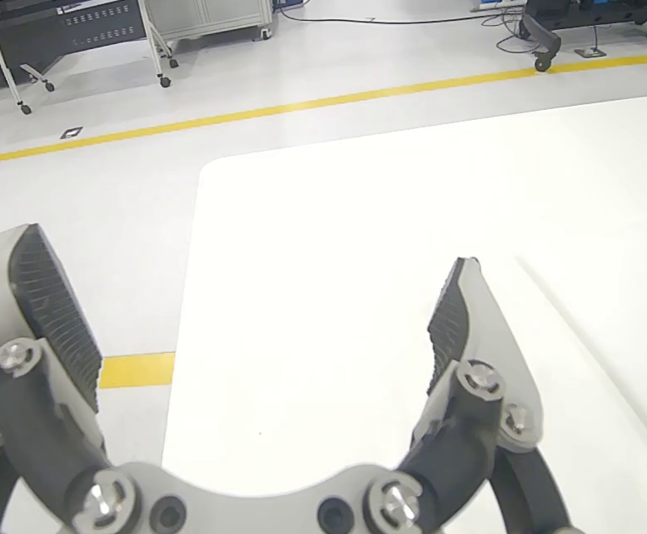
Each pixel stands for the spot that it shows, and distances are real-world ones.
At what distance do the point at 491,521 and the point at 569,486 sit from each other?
0.05 m

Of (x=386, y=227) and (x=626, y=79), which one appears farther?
(x=626, y=79)

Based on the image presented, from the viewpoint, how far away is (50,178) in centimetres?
176.9

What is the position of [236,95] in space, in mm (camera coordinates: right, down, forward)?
(-489, -977, 2161)

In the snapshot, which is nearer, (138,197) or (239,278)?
(239,278)

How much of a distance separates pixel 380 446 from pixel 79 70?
349.9cm

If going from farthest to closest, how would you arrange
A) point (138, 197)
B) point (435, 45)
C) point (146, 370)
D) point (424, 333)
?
1. point (435, 45)
2. point (138, 197)
3. point (146, 370)
4. point (424, 333)

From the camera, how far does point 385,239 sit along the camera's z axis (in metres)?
0.39

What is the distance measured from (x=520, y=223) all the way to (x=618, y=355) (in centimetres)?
13.7

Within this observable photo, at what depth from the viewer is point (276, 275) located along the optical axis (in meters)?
0.37

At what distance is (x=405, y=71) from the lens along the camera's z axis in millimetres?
2165

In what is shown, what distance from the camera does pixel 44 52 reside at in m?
2.20

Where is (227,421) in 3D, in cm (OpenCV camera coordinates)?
(-6.9, 11.2, 28.6)

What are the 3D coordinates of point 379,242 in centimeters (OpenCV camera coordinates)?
(5.2, -2.4, 39.0)

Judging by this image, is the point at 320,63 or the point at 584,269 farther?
the point at 320,63

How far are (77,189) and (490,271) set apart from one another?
1891 millimetres

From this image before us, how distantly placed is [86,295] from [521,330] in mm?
1360

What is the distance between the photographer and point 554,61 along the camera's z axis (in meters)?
2.10

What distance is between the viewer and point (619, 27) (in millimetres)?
2325

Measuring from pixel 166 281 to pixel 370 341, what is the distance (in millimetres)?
1133

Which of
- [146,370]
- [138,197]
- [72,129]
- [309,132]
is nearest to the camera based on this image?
[146,370]

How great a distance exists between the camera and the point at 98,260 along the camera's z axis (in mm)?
1390

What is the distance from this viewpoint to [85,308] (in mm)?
1238
